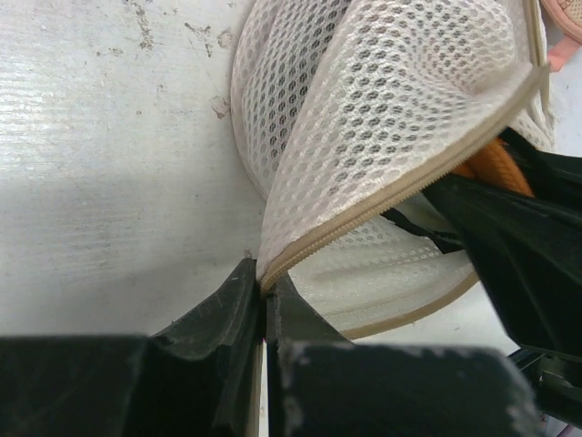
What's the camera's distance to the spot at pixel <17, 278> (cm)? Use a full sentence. In camera coordinates, the spot at pixel <17, 278> has a depth of 14 cm.
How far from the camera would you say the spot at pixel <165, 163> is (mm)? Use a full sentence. Seen from the camera, the spot at pixel <165, 163> lies at a depth of 175 mm.
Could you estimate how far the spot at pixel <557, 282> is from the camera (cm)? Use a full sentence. In camera coordinates, the spot at pixel <557, 282> has a depth of 14 cm.
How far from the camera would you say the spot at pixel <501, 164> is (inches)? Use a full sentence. The spot at pixel <501, 164> appears at a camera distance of 6 in.
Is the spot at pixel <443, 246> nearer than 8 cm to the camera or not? no
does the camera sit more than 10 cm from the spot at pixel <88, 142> yes
